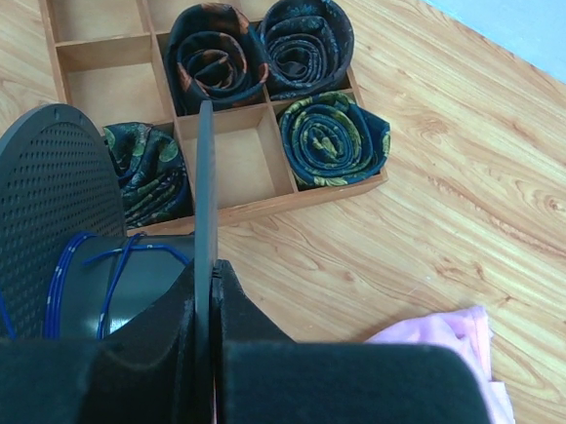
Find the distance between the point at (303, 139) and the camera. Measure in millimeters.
379 millimeters
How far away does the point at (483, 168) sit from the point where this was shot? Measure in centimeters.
47.9 centimeters
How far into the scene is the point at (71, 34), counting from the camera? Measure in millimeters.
378 millimeters
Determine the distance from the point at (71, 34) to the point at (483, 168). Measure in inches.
17.5 inches
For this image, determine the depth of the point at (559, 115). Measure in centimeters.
52.4 centimeters
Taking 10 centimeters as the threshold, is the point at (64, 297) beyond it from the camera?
yep
